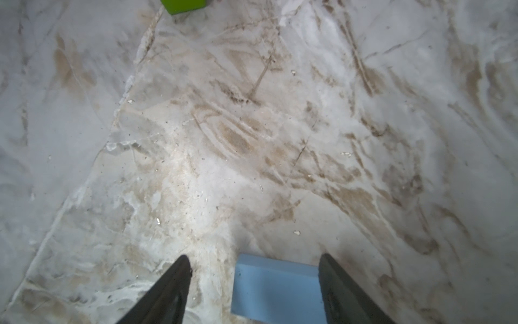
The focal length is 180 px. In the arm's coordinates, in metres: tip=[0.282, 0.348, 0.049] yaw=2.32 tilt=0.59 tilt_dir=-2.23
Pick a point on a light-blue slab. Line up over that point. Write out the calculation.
Light-blue slab: pixel (276, 295)
Where the gripper would land: (258, 244)
Offset right in the image: about 0.012 m
Offset up in the image: about -0.022 m
Image right, in the arm's axes = (cos(yaw), sin(yaw)) = (cos(2.32), sin(2.32)) = (-0.681, 0.732)
Image up, in the arm's axes = (-sin(yaw), cos(yaw)) = (-0.732, -0.681)
Move = offset right * image right + offset up * image up = 0.012 * (-0.681, 0.732) + (-0.022) * (-0.732, -0.681) = (0.008, 0.024) m
Goal = tip + move = (0.282, 0.348) + (0.008, 0.024) = (0.290, 0.372) m
Length of the move = sqrt(0.008^2 + 0.024^2) = 0.025 m
Lined up to begin with (within 0.02 m)? 0.025 >= 0.02, so no
